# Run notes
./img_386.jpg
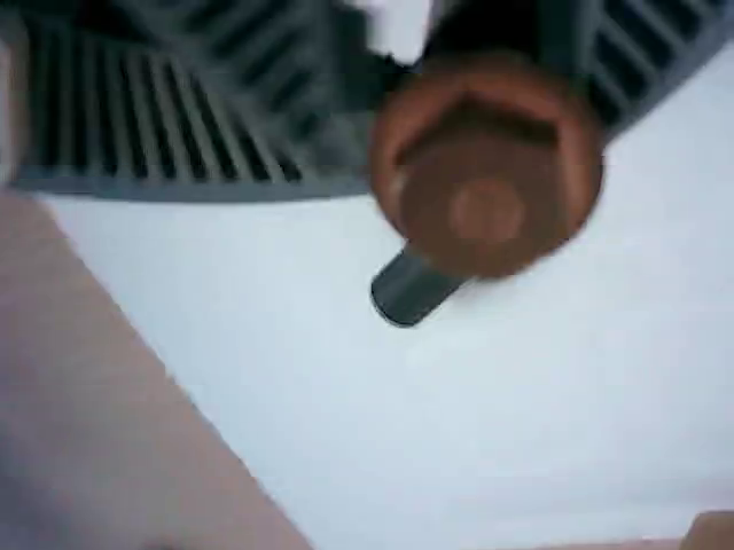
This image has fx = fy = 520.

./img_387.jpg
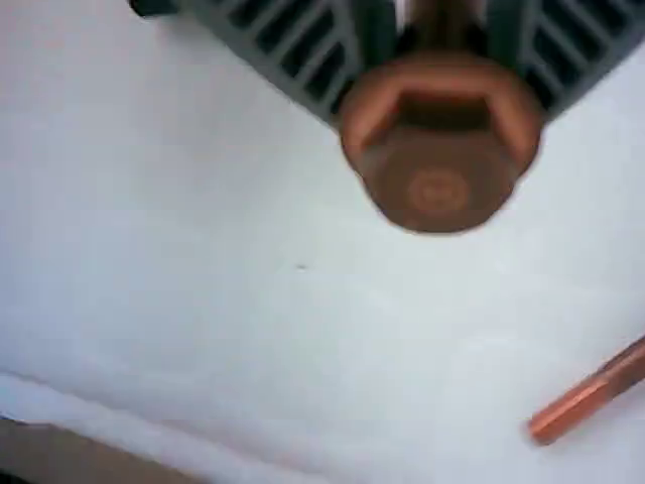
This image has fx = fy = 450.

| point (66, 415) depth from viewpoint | 10 in |
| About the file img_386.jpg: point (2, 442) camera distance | 7 in |
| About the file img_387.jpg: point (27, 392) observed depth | 10 in |
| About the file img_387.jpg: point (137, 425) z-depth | 11 in |
